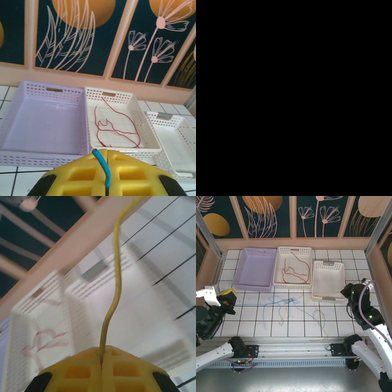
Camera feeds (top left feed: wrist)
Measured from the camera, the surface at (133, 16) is 0.644 m away.
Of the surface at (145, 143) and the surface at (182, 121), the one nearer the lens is the surface at (145, 143).
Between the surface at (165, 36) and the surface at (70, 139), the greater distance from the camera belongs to the surface at (165, 36).
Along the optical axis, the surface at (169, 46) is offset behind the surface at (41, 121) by 0.153 m.
